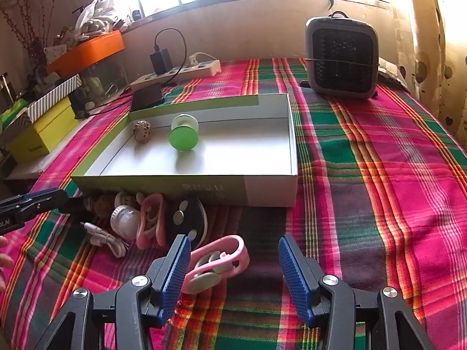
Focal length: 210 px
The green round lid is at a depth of 0.23 metres.
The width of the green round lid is 0.03 metres.
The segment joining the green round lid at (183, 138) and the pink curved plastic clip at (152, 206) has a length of 0.09 metres.
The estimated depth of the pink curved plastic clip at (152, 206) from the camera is 0.17 metres.
